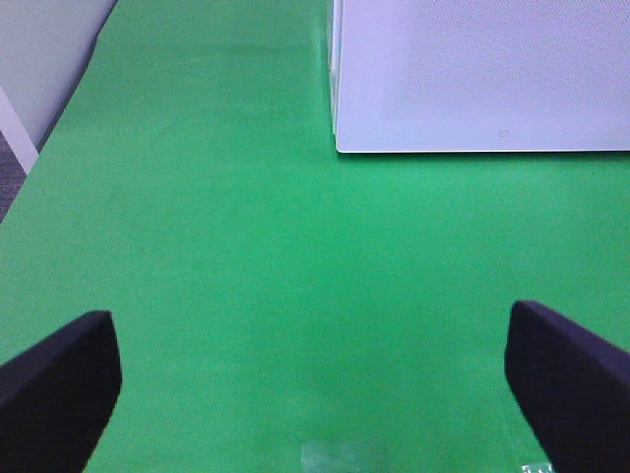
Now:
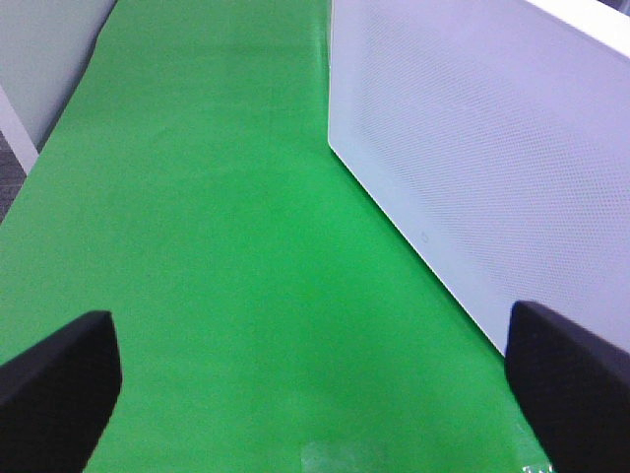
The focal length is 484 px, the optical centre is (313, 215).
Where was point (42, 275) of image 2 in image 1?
[42, 275]
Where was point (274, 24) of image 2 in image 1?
[273, 24]
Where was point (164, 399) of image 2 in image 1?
[164, 399]
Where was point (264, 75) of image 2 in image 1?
[264, 75]
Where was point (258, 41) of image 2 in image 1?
[258, 42]
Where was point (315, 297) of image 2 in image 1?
[316, 296]
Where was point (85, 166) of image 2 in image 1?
[84, 166]
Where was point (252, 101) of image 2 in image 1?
[252, 100]
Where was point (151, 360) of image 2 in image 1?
[150, 360]
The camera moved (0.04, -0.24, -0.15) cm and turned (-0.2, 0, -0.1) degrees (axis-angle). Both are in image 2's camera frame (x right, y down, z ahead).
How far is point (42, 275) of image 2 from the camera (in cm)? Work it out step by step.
In image 1: (42, 275)
Lens distortion: small
Corrected for the turn = (42, 275) rotated by (0.2, 0, 0.1) degrees = (42, 273)
Disparity in y = 273 - 275 = -2 px, too small to triangulate
Depth: about 44.4 cm
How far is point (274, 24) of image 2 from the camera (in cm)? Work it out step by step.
In image 1: (273, 24)
Lens distortion: small
Corrected for the turn = (273, 24) rotated by (0.2, 0, 0.1) degrees = (273, 22)
Disparity in y = 22 - 24 = -2 px, too small to triangulate
Depth: about 73.8 cm
